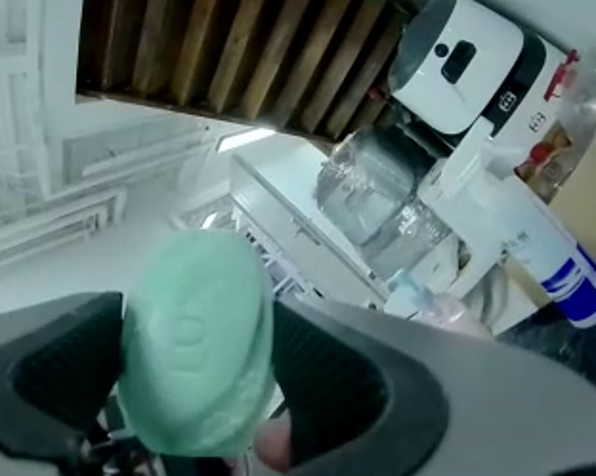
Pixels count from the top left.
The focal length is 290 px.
Taking depth into account, what's the distance between the point at <180, 224> and the point at <308, 85>? Measure in feet. Answer in a sentence. -> The distance from the point at <180, 224> to the point at <308, 85> is 6 ft.
Is the point at <295, 90> at less than 4 ft from the camera? (yes/no) -> no
Could you tell me how far apart the point at <295, 90> and the point at <314, 274> really are? Measure in feet. Answer in a sentence. -> Going straight from the point at <295, 90> to the point at <314, 274> covers 6 ft.
what depth is the point at <180, 224> at
Measure in feet. Answer in a sentence. -> From where the picture was taken, the point at <180, 224> is about 9 ft away.
Nearer to camera: the point at <37, 245>, or the point at <419, 249>? Answer in a sentence. -> In the comparison between the point at <37, 245> and the point at <419, 249>, the closer to the camera is the point at <419, 249>.
If you measured straight from the point at <419, 249> to the point at <37, 245> with a ruler, what would you get? Measure in feet. Answer in a sentence. -> A straight line from the point at <419, 249> to the point at <37, 245> would be 9 ft long.
If I'm looking through this camera, how far away is the point at <314, 274>? Measure in feet. Answer in a sentence. -> The distance from the camera to the point at <314, 274> is 10 ft.
Which is the closer of the two, the point at <446, 257> or the point at <308, 85>? Answer in a sentence. -> Of the point at <446, 257> and the point at <308, 85>, nearest the camera position is the point at <446, 257>.
